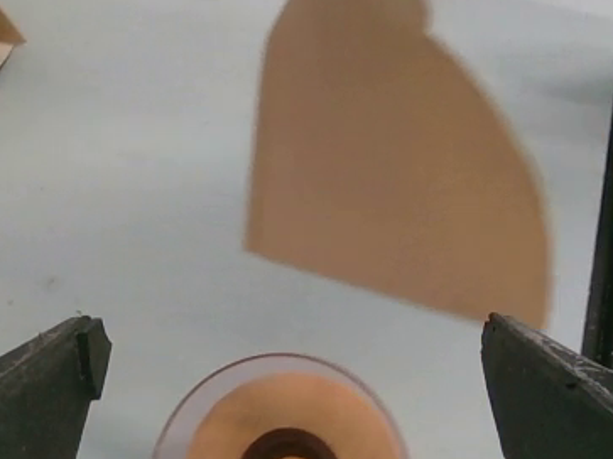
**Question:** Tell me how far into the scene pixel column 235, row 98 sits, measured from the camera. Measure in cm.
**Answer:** about 60.3 centimeters

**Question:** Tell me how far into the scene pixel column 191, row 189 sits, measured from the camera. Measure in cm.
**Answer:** about 57.1 centimeters

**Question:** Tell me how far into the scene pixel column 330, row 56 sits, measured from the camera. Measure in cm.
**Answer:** about 21.0 centimeters

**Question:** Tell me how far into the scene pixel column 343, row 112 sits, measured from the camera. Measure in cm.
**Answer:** about 21.4 centimeters

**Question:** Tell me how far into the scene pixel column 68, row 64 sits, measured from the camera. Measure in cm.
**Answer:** about 62.3 centimeters

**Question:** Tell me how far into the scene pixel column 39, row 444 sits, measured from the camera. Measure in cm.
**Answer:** about 11.5 centimeters

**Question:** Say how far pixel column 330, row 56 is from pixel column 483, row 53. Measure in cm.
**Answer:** about 44.4 centimeters

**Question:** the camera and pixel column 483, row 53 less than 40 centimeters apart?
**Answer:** no

